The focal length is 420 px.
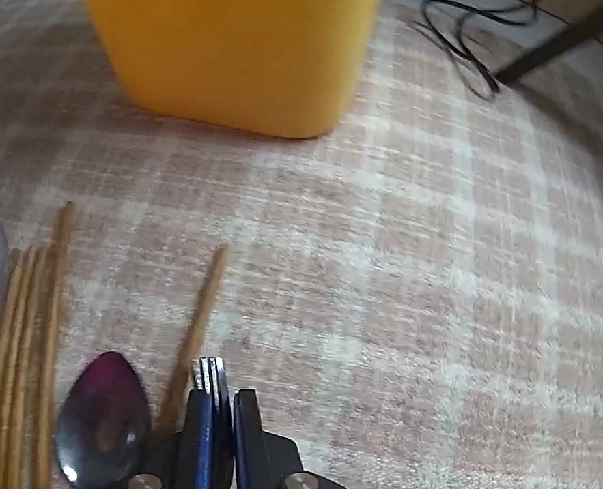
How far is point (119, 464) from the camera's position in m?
0.113

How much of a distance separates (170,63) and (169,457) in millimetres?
149

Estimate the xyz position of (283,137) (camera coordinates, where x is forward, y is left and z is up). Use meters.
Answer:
(0.185, 0.007, 0.048)

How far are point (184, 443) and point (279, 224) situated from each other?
97 millimetres

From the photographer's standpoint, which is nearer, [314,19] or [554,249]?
[314,19]

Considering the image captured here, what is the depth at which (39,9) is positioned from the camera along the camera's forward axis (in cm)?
24.9

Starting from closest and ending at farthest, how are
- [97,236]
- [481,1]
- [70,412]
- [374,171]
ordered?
[70,412] → [97,236] → [374,171] → [481,1]

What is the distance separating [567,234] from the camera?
176mm

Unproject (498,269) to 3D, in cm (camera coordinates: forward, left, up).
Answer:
(16.3, -8.3, -0.8)

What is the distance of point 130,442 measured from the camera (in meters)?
0.118

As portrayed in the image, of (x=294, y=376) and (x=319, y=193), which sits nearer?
(x=294, y=376)

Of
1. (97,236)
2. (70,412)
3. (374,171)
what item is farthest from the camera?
(374,171)

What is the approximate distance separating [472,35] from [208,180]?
0.215 m

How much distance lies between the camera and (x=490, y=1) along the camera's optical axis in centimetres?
29.1

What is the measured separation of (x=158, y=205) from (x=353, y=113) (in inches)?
4.01

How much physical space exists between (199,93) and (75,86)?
3.46 inches

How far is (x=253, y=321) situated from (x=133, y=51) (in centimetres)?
12.4

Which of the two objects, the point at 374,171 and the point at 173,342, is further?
the point at 374,171

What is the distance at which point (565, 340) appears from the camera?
0.150 meters

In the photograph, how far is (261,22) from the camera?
0.132 meters

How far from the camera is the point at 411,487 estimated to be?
0.396ft

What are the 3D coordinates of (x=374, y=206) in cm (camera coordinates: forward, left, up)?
(17.1, -3.0, 1.6)

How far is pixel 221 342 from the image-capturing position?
0.457 feet
